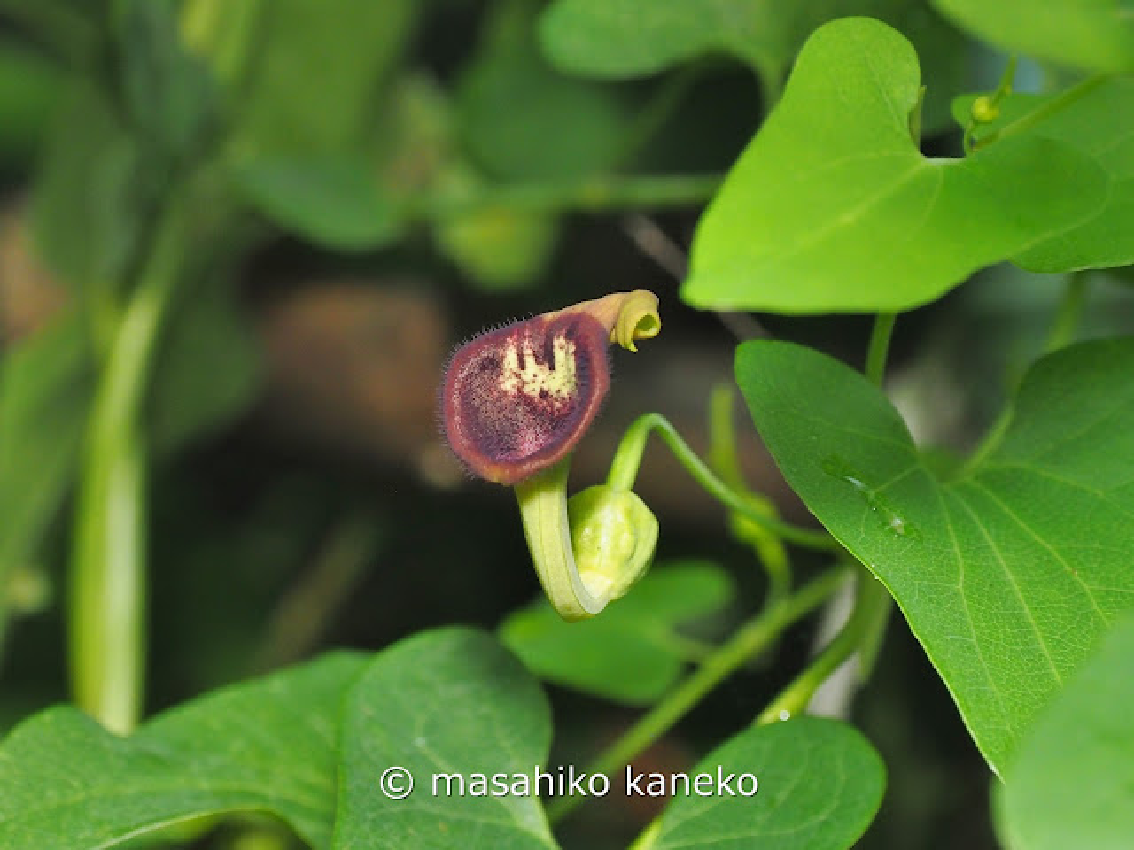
how far between the spot at (1032, 455) and the heart-shaped leaf at (874, 192)
I need it in mm. Just the number.
64
how far between the spot at (1019, 625) and the spot at (1051, 385)
I need it in mm. Just the number.
48
From this vantage point, how far off is the spot at (1019, 625)? I need it in mm. Just the number.
248
What's the depth to the heart-shaped leaf at (874, 192)? I need it in mm. Just the number.
229
100 millimeters: is the spot at (1051, 385) farther than that from the camera?
yes
